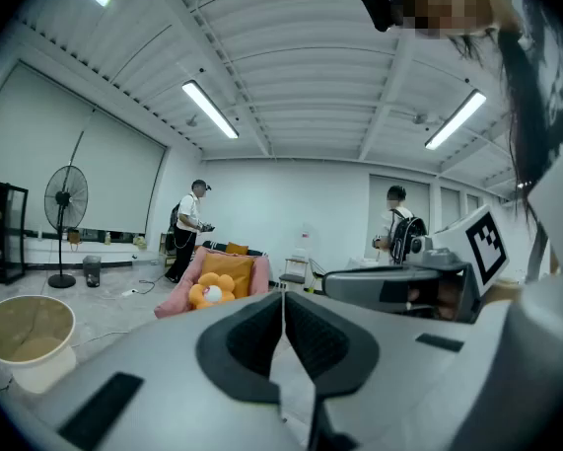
How far does the surface at (249, 150) lie from the point of view of this shot (centimetres)? Say it as you would aloud.

three hundred seven centimetres

What's the front-to-back distance from the surface at (177, 221) to the surface at (340, 253), relative to the camera (centimetres)? Say it as you would aloud.

seventy-seven centimetres

Is the surface at (213, 143) more in the foreground than the surface at (202, 121)? Yes or no?

no

Not the pixel distance, the real one: how far is the surface at (293, 229) from the surface at (213, 143) (centimetres)? Say it as you would aloud.

two hundred sixty-nine centimetres

Say which is nearer to the lens: the surface at (293, 229) or the surface at (263, 113).

the surface at (263, 113)

How far is it from the surface at (263, 113) over to the surface at (202, 121) (centimetres)? Say it as you would aloud.

one hundred twenty-two centimetres

